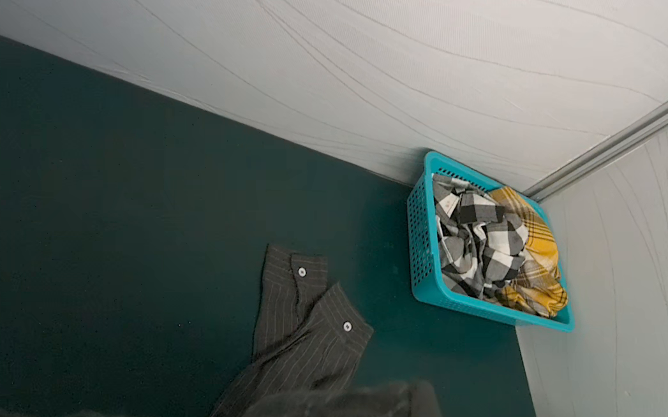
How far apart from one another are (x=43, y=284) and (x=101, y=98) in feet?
0.781

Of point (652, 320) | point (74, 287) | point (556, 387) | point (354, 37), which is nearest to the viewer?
point (74, 287)

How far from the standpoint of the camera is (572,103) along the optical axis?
0.664m

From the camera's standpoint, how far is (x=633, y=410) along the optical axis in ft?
2.111

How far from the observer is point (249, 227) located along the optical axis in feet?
2.070

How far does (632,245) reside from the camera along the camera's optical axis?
2.274ft

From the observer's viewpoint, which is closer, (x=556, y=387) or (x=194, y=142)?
(x=194, y=142)

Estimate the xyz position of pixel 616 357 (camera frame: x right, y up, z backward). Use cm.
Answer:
(48.4, -23.9, -68.2)

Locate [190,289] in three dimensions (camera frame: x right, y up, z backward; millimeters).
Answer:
(-165, -88, -557)

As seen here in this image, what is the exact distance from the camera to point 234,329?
1.839 ft

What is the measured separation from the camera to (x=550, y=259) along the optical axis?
76.7 centimetres

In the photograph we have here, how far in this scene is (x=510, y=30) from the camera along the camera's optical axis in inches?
21.47

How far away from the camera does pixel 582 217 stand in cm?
78.6

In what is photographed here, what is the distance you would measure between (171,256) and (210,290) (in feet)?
0.197

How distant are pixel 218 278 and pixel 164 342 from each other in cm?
9.1

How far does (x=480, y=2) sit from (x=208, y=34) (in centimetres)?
35.1

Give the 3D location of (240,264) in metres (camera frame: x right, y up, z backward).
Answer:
(-0.117, -0.067, -0.600)

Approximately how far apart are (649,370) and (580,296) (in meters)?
0.157

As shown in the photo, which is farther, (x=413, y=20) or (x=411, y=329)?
(x=411, y=329)

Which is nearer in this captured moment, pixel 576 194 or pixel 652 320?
pixel 652 320

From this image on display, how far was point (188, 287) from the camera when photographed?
55.7 centimetres

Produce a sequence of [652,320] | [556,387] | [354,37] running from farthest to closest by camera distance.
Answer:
[556,387], [652,320], [354,37]

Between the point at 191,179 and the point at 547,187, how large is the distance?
684 millimetres
